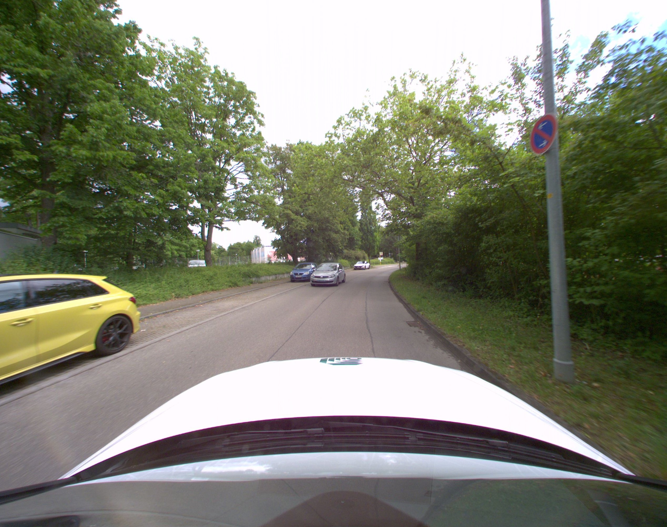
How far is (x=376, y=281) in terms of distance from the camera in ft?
62.4

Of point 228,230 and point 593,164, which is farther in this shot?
point 228,230

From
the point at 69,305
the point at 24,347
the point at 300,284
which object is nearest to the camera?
the point at 24,347

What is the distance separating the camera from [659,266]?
3270 mm

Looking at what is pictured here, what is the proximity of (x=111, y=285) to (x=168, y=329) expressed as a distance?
66.2 inches

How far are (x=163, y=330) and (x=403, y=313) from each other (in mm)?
6177

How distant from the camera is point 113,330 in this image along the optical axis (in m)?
4.38

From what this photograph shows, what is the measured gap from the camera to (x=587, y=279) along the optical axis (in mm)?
4403

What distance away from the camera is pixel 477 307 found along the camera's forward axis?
6.99 metres

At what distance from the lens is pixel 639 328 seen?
425cm

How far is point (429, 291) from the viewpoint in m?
10.4

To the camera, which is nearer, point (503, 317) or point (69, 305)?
point (69, 305)

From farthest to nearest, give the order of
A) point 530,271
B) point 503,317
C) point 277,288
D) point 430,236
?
point 277,288
point 430,236
point 530,271
point 503,317

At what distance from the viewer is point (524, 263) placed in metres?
6.56

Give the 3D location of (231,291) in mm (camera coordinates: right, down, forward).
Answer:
(-5429, 1462, 13726)

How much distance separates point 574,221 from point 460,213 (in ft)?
9.04

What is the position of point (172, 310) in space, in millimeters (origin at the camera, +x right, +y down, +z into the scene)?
(-5206, 1510, 8379)

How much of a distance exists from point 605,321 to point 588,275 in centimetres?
97

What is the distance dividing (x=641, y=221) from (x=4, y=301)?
9259mm

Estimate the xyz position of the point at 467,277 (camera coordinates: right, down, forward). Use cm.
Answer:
(500, 53, 947)

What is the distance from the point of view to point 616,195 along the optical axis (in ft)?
11.1

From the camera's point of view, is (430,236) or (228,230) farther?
(228,230)

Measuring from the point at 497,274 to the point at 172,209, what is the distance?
38.8 ft
